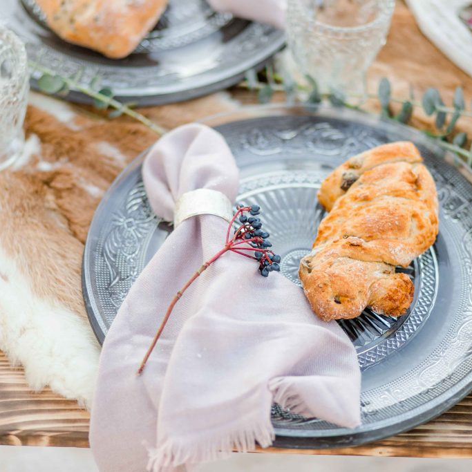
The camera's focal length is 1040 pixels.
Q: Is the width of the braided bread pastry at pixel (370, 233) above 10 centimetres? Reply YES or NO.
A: NO
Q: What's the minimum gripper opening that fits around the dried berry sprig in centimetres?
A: 3.6
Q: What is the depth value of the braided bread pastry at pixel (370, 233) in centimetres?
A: 70.7
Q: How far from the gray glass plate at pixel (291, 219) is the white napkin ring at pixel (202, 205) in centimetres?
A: 8.1
